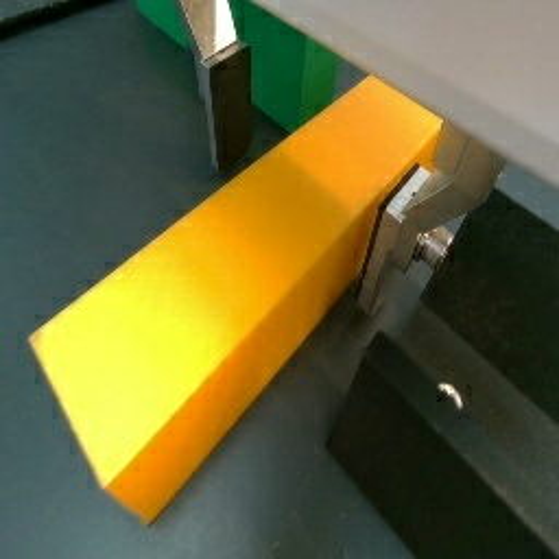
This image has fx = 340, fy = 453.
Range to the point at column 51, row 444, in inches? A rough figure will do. 4 in.
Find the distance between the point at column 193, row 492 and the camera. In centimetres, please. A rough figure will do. Depth: 10 cm.
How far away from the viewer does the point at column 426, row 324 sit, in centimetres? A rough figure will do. It's roughly 13 cm from the lens.
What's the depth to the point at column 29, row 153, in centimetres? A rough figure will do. Looks like 17 cm.
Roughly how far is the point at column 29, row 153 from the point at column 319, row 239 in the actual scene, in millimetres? It's about 157 mm.
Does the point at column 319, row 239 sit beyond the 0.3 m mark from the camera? no
